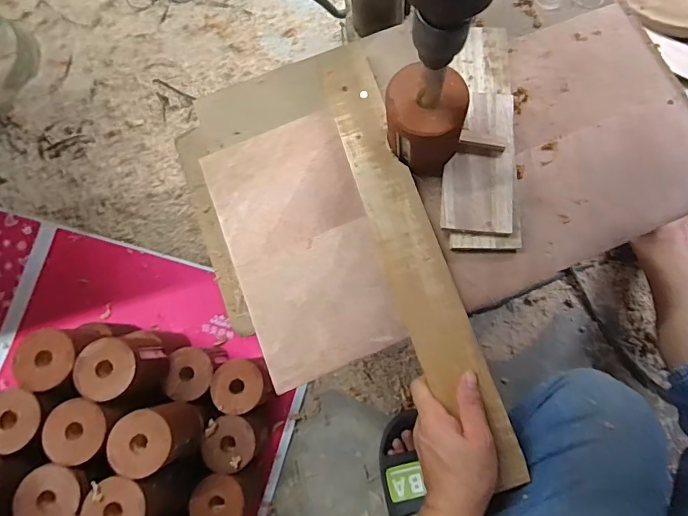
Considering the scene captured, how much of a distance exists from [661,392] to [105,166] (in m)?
1.08

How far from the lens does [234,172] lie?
51.6 cm

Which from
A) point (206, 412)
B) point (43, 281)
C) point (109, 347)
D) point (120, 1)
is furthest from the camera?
point (120, 1)

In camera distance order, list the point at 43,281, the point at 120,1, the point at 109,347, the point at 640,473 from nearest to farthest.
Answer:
the point at 640,473 < the point at 109,347 < the point at 43,281 < the point at 120,1

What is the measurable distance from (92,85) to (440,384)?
2.960 feet

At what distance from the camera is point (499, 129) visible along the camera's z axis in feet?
1.52

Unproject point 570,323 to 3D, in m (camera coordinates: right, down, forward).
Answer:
(0.408, 0.115, 0.764)

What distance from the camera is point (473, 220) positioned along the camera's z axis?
1.477 ft

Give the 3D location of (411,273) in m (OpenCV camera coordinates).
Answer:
(0.073, 0.014, 0.460)

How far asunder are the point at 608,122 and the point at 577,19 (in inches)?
5.69

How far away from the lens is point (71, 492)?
61.6cm

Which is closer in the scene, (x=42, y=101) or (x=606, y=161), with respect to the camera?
(x=606, y=161)

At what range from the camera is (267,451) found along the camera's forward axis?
30.71 inches

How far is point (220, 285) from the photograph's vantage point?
506 mm

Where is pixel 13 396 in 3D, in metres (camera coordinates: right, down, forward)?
(-0.429, 0.177, 0.651)

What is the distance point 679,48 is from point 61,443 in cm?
123.5

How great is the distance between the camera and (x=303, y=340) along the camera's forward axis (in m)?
0.48

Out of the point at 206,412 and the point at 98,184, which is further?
the point at 98,184

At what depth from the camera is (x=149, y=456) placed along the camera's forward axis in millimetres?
616

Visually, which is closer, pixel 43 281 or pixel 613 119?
pixel 613 119

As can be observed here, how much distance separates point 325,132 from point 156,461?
18.37 inches

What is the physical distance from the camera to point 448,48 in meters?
0.31

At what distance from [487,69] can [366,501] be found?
0.68 meters
